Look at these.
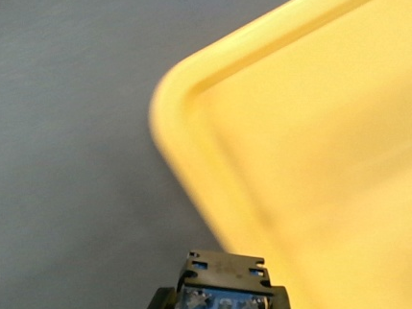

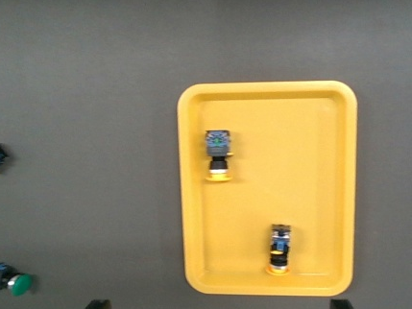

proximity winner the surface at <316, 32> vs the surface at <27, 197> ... surface at <316, 32>
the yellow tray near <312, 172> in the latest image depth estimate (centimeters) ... 57
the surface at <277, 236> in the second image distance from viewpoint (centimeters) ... 56
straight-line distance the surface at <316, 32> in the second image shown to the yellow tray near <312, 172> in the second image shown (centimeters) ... 21
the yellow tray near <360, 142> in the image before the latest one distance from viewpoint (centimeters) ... 25
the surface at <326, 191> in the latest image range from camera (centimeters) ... 57
